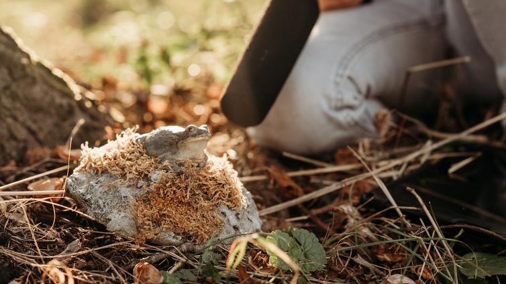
[INFO] larger_object the green leaf at (x=298, y=250) or the gray rock: the gray rock
[INFO] the green leaf at (x=298, y=250) range from camera: 0.573 metres
[INFO] estimated depth of the gray rock: 0.562 metres
[INFO] object width the twig at (x=307, y=171): 0.005 metres
